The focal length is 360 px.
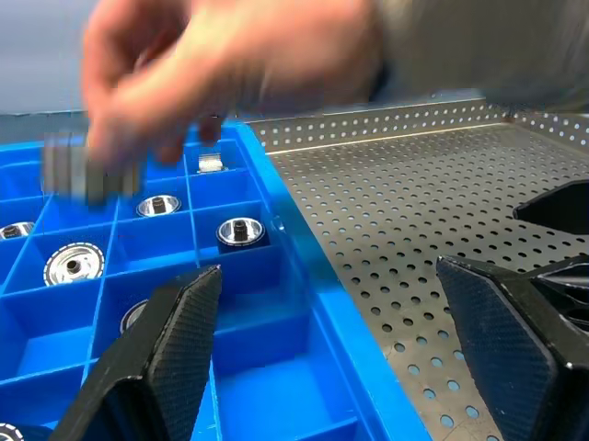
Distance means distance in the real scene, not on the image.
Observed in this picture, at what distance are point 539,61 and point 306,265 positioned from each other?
0.125 meters

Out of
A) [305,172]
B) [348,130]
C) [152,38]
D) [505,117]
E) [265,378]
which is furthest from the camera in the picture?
[505,117]

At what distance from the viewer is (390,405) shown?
0.390 feet

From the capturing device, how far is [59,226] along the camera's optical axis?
276 millimetres

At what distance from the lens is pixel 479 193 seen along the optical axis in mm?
363

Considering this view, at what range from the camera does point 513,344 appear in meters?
0.070

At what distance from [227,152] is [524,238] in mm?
277

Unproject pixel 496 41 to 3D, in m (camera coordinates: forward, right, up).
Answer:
(0.116, 0.066, 0.059)

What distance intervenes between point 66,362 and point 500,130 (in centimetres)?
55.0

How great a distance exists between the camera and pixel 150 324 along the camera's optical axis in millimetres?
71

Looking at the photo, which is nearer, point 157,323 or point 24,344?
point 157,323

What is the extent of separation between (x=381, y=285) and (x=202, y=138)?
15.7 cm

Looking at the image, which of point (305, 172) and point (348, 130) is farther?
point (348, 130)

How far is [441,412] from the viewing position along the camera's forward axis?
0.180m

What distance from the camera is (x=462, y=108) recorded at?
493mm

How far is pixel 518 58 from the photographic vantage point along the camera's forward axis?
0.402ft

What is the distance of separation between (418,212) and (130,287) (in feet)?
0.822

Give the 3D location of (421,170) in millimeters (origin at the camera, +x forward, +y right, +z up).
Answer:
(405, 144, 60)

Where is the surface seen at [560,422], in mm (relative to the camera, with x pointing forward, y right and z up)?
(62, 46, -34)

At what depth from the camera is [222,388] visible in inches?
7.27

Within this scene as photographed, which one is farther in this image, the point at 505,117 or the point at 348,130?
the point at 505,117

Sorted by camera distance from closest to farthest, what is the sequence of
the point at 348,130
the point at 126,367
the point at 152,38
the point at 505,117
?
the point at 126,367
the point at 152,38
the point at 348,130
the point at 505,117
